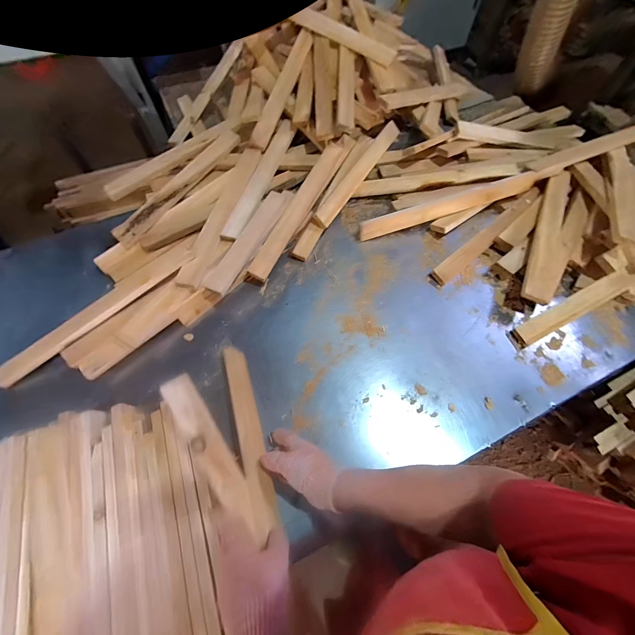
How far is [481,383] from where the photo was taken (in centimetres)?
63.2

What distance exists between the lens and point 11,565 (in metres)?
0.451

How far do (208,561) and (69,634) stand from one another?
21.1cm

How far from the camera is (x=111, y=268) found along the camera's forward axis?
738 millimetres

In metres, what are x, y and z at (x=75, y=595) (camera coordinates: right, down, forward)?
(-0.377, 0.433, 0.433)

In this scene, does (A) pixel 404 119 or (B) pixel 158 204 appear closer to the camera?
(B) pixel 158 204

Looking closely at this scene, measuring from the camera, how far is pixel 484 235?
81.8cm

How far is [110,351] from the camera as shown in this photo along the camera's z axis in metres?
0.626

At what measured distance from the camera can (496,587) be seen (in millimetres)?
199

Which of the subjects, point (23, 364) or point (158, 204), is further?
point (158, 204)

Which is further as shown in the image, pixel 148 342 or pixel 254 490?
pixel 148 342

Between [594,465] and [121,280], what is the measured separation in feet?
5.174

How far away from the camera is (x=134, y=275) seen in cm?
73.9

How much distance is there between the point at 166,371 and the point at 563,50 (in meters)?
2.045

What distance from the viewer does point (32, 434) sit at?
1.746ft

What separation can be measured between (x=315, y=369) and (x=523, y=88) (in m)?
1.667

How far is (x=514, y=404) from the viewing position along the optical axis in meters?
0.612

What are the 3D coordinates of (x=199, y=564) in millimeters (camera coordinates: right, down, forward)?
(-191, 400, 451)

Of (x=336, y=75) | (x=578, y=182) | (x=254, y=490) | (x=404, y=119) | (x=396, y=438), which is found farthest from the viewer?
(x=404, y=119)

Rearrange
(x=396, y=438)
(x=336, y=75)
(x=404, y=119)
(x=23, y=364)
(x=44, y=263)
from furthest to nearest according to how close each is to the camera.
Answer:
1. (x=404, y=119)
2. (x=336, y=75)
3. (x=44, y=263)
4. (x=23, y=364)
5. (x=396, y=438)

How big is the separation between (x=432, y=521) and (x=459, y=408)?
328mm

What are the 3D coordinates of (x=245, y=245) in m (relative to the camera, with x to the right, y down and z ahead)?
(-0.192, -0.192, 0.735)

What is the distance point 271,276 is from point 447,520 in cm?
62.0
